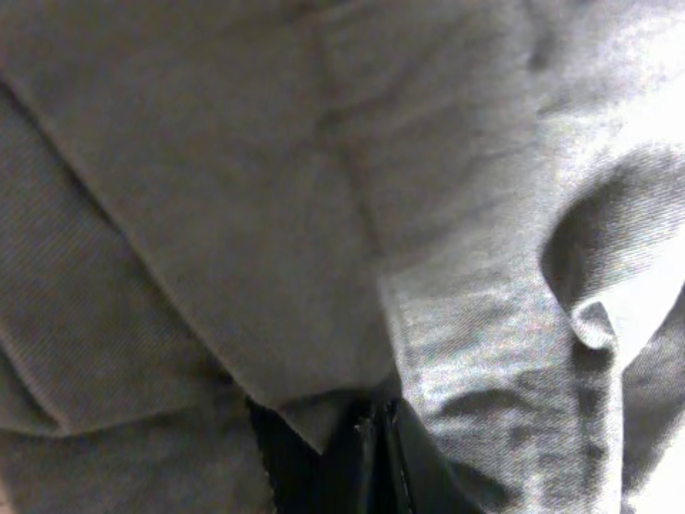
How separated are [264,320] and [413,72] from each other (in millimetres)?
60

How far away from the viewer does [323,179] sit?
0.095 metres

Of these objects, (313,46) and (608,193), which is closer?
(313,46)

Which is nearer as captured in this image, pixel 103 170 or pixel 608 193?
pixel 103 170

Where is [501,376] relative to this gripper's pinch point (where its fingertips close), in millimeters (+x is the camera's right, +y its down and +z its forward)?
(34, -4, 20)

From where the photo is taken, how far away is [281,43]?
87 millimetres

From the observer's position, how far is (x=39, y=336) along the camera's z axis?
0.295 feet

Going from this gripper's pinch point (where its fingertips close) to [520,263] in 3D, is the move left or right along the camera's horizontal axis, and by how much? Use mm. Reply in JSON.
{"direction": "right", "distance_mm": 36}

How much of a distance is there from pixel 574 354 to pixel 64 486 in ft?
0.395

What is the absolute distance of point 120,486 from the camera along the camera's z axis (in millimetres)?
99

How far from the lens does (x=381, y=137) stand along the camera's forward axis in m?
0.095

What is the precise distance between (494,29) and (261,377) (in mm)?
88

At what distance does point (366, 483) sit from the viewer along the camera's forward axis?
65 millimetres

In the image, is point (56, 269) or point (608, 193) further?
point (608, 193)

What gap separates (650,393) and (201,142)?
0.451 feet

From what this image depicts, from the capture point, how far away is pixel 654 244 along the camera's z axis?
0.110 metres

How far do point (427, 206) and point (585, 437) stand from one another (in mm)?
80

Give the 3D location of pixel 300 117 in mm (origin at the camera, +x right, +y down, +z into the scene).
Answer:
(-8, -27, 90)

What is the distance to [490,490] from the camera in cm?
11.7

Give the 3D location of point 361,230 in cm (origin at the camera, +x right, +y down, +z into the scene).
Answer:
(0.4, -0.6, 10.0)

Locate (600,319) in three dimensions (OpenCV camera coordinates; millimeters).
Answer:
(66, 16, 113)

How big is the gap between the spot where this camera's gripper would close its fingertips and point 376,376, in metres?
0.014

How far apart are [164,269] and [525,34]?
8.9 cm

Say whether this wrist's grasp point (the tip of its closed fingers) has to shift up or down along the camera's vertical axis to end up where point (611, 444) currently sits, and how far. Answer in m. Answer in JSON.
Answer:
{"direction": "down", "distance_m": 0.018}

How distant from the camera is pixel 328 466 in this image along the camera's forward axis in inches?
2.57
